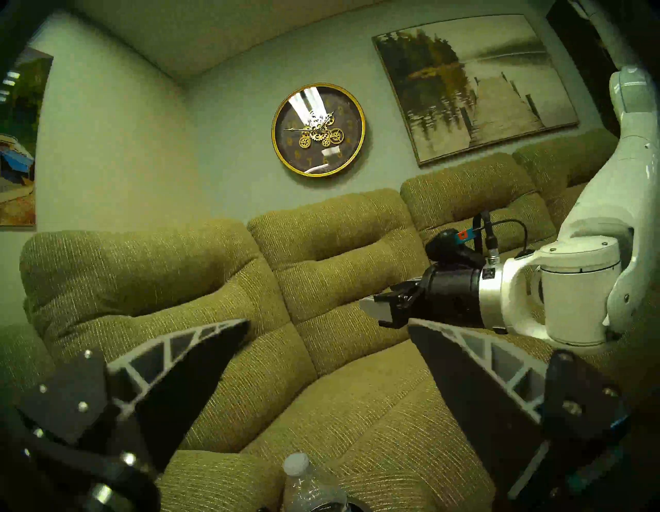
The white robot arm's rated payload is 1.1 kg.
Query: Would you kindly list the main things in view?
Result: Sofa, wall clock, pictures, robot arm, gripper fingers, plastic bottle
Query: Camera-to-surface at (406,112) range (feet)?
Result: 4.7
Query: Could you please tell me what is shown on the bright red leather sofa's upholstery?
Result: The sofa isn't red leather; it is upholstered in a textured olive-green fabric.
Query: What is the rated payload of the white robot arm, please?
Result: 1.1 kg
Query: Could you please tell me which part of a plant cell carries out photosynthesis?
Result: Photosynthesis takes place in the chloroplasts.
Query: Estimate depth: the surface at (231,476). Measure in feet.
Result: 0.9
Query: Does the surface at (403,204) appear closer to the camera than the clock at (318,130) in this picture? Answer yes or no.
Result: Yes
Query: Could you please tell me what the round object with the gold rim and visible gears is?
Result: It is a wall clock.
